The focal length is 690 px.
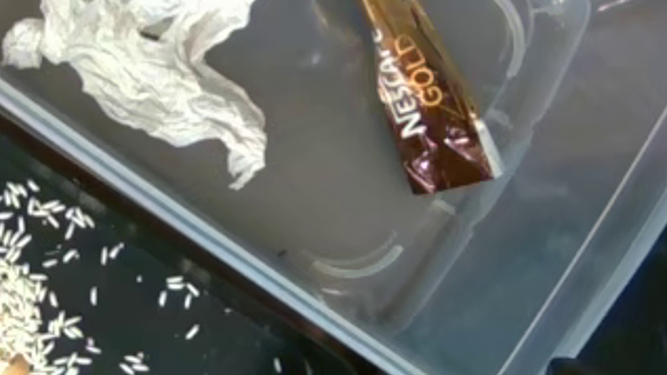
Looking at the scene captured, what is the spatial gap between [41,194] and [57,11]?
0.253 feet

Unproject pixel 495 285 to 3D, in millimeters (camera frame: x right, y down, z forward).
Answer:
(56, 34, 256)

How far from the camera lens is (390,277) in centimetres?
30.1

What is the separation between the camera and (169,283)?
276 millimetres

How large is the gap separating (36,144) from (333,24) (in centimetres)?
13.5

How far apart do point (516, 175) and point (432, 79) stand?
60mm

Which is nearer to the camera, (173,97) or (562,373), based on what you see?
(562,373)

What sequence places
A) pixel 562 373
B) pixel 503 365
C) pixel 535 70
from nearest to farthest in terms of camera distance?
pixel 562 373 < pixel 503 365 < pixel 535 70

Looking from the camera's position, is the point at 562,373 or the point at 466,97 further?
the point at 466,97

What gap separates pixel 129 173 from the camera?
0.588ft

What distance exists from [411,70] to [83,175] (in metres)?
0.138

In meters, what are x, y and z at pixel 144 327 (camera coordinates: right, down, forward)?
(-0.077, 0.057, 0.273)

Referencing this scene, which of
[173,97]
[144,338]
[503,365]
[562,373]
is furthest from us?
[144,338]

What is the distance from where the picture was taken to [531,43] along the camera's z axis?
1.056 feet

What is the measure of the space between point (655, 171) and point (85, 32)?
192mm

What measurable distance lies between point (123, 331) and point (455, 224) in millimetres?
148

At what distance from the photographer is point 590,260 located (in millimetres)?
222

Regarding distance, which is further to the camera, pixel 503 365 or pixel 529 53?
pixel 529 53

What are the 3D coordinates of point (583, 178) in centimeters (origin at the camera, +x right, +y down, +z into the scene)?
(8.5, -0.4, 25.4)

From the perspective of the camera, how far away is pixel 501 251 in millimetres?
272

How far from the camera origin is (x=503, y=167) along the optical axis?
314 millimetres

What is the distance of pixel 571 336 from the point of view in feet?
0.683

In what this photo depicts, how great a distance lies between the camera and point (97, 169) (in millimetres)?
178
